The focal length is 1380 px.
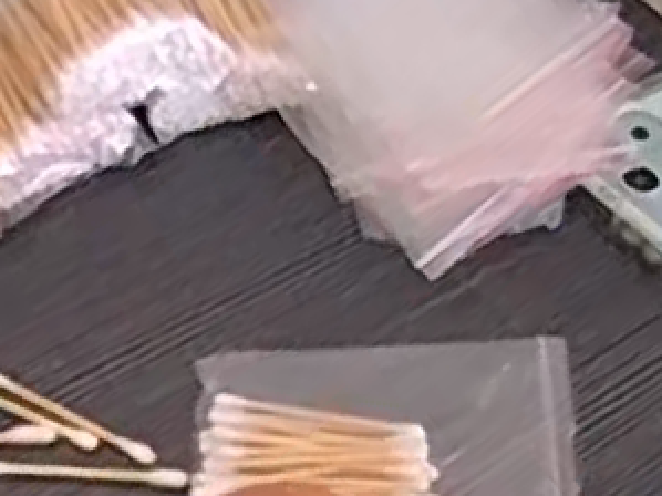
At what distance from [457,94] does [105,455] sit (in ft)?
0.60

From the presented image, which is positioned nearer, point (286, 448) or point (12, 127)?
point (286, 448)

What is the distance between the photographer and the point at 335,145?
500 millimetres

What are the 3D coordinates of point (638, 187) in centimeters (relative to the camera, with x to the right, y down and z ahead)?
(11.3, -2.2, 50.1)

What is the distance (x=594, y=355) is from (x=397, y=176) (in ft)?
0.31

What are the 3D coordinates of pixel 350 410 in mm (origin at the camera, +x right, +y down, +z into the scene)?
(7, 53, 454)

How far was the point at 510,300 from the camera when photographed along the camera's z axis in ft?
1.63

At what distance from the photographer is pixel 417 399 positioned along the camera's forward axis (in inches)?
17.92

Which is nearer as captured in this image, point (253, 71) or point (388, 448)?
point (388, 448)

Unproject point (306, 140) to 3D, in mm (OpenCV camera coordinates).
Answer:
(-9, -39, 503)

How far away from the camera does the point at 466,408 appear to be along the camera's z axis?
45.2cm

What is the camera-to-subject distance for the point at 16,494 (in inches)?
17.02

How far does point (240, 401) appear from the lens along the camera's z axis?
0.45 metres

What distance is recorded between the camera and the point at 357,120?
1.644 ft

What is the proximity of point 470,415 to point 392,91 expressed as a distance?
5.00 inches

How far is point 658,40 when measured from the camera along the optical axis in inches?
22.43

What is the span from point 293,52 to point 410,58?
1.72 inches

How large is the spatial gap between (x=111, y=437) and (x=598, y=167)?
0.20 meters

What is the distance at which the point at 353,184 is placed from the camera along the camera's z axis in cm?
49.6

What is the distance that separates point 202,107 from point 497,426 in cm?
16.7

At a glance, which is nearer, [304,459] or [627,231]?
[304,459]
